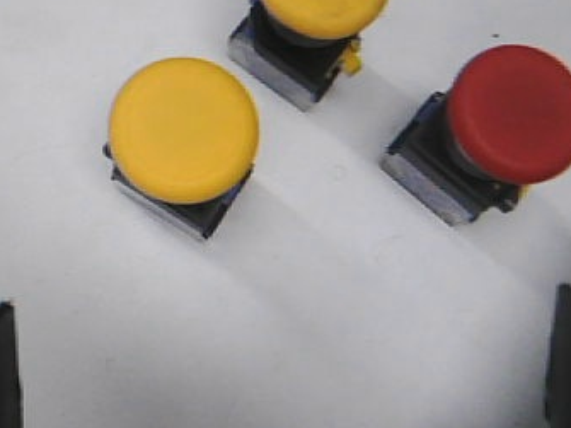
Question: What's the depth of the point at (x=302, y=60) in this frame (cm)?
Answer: 27cm

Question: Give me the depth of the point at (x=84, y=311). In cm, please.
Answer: 28cm

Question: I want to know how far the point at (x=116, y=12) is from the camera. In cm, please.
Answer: 29cm

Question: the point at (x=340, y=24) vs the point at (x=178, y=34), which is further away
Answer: the point at (x=178, y=34)

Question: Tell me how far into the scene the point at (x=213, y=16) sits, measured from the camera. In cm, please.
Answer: 30cm

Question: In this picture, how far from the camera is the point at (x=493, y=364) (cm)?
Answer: 29cm

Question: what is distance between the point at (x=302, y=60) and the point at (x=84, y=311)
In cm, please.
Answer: 11cm

